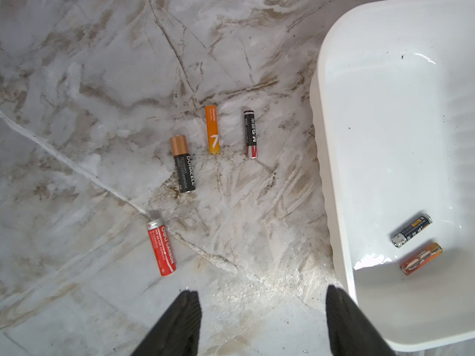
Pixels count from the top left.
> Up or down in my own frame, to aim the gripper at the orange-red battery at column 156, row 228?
Down
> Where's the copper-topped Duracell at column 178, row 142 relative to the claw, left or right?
Left
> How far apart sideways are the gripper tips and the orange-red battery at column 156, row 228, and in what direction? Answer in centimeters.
9.5 centimetres left
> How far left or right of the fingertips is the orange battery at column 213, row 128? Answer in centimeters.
4.7 centimetres left
